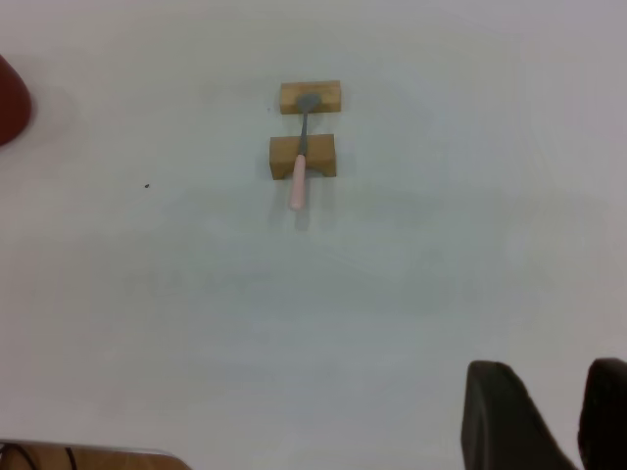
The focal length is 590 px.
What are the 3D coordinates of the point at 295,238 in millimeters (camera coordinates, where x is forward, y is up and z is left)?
(539, 1, 12)

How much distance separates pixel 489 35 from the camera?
64.7 cm

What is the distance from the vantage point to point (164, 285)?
52.4cm

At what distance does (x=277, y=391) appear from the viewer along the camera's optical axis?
1.547 ft

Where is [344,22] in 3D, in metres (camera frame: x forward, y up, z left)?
(0.671, 0.244, -0.040)

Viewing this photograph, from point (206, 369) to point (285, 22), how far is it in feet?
1.329

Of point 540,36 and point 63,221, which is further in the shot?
point 540,36

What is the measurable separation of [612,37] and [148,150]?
1.637 feet

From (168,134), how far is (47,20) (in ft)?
0.787

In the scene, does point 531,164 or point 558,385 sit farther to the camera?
point 531,164

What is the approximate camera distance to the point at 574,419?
0.448 metres

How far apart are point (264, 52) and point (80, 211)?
26.0 cm

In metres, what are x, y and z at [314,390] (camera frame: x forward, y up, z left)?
(0.470, -0.119, -0.005)

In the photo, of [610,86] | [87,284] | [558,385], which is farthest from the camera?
[610,86]

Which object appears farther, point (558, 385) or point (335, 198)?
point (335, 198)

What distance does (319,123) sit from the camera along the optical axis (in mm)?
602

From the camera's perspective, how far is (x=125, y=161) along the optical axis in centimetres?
59.3

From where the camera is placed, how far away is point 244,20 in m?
0.682

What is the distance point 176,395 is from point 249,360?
2.45 inches

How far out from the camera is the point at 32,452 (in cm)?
46.1

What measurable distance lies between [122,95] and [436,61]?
0.334 metres

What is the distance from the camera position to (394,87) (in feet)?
2.034

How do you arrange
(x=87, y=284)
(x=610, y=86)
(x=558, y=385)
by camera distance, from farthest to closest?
(x=610, y=86)
(x=87, y=284)
(x=558, y=385)
